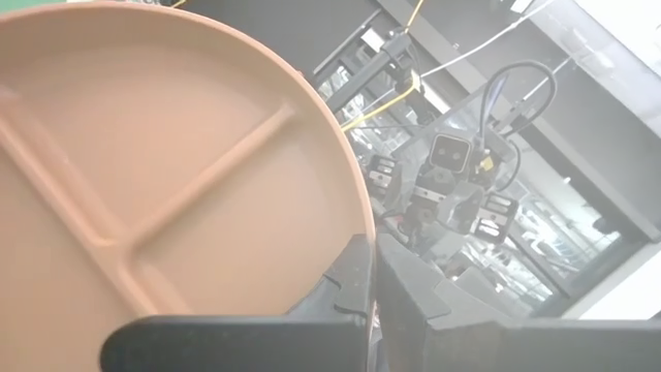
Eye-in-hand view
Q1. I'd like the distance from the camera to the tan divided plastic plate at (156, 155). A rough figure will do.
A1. It's about 13cm away.

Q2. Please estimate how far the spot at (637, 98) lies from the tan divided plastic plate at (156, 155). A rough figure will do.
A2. Looks like 381cm.

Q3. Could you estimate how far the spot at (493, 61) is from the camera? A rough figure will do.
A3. About 305cm.

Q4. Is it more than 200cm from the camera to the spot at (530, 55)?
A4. Yes

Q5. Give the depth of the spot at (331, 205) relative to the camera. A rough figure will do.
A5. Looks like 13cm.

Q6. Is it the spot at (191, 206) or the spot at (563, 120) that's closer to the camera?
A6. The spot at (191, 206), it seems.

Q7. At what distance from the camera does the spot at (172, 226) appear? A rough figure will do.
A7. Estimated at 13cm.

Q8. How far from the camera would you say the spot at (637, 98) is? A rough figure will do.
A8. Approximately 279cm.

